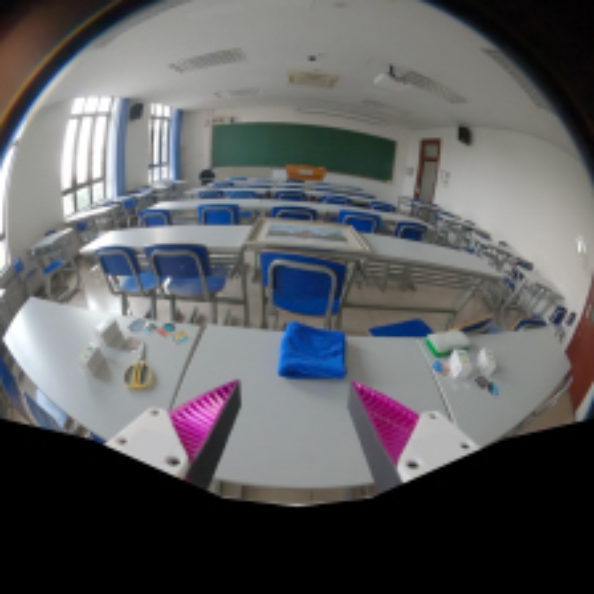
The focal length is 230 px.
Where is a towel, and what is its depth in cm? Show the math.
Position in the image: (314, 351)
Endpoints: (279, 350), (343, 350)
Size in the image = 343 - 279 = 64 px
Physical size: about 14.9 cm
Distance from the camera = focal length * physical size / size in the image = 230 * 14.9 / 64 = 53.5 cm
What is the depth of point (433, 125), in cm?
405.1
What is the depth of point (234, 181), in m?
3.79
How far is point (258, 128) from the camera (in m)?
5.38
